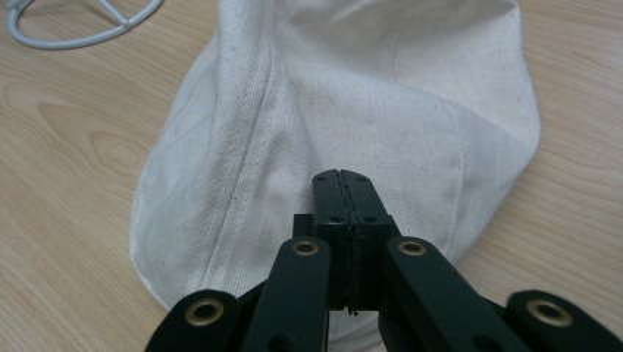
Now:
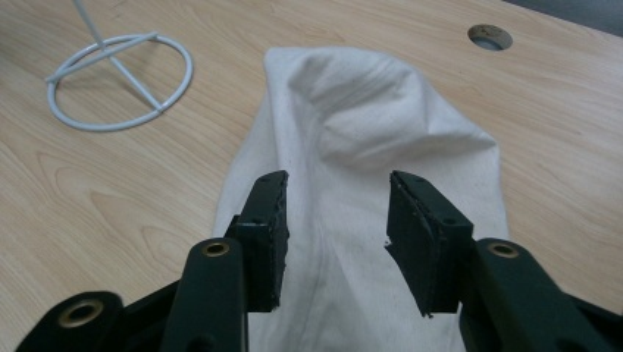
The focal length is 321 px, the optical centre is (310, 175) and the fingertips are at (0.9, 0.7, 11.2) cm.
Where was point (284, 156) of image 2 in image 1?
out of view
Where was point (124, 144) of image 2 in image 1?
[83, 59]
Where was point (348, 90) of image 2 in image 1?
out of view
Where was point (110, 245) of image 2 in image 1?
[53, 151]
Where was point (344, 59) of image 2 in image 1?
out of view
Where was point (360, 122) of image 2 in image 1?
out of view
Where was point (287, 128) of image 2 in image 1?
out of view
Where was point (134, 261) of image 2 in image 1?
[77, 166]
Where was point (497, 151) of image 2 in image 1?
[517, 13]
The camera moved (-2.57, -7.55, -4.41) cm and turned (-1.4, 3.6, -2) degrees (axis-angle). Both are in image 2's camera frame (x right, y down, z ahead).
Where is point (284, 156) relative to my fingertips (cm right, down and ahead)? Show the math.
Same point in image 1: out of view, so can't triangulate
Depth by eye ≈ 17.2 cm
Right of the camera = (x − centre x) × depth / focal length = (284 − 310) × 17.2 / 321 = -1.4 cm
Down from the camera = (y − centre y) × depth / focal length = (156 − 175) × 17.2 / 321 = -1.0 cm
Offset = (right, down, depth) − fingertips = (-1.4, -1.0, 17.2) − (0.9, 0.7, 11.2) = (-2.3, -1.7, 6.0) cm
Would closing now pinch that exact spot? no
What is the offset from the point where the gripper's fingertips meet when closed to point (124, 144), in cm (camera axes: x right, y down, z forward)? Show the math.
Same point in image 1: (83, 59)
Lens distortion: small
Without the rotation = (83, 59) rotated by (1.4, -3.6, 2) degrees = (54, 35)
Parallax in y = 35 − 144 = -109 px
Pixels from centre = 35 − 175 = -140 px
Depth = (focal length × move down − pixels from centre × move ahead) / parallax = (321 × (-7.55) − (-140) × (-4.41)) / (-109) = (-2423.55 − 617.4) / (-109) = -3040.95 / (-109) = 27.9 cm
Right of the camera ≈ -16.4 cm
Down from the camera ≈ -2.7 cm
Offset = (right, down, depth) − fingertips = (-16.4, -2.7, 27.9) − (0.9, 0.7, 11.2) = (-17.3, -3.4, 16.7) cm
Would closing now pinch that exact spot? no
